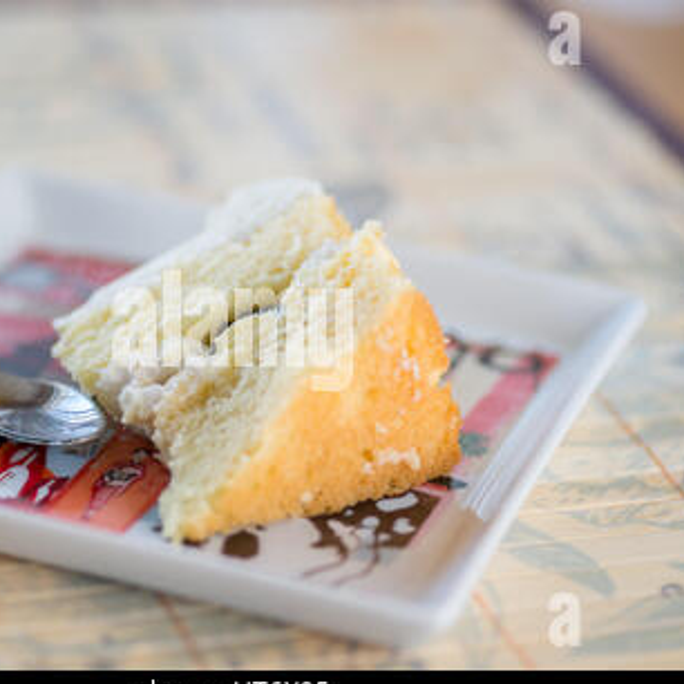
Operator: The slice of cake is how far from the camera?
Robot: 37.0 cm from the camera.
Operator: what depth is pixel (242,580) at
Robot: Roughly 33.3 cm.
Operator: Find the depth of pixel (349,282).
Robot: Somewhere near 38.0 cm.
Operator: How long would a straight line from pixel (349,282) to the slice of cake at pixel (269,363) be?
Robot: Straight line: 2.6 cm.
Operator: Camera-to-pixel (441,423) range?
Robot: Close to 37.6 cm.
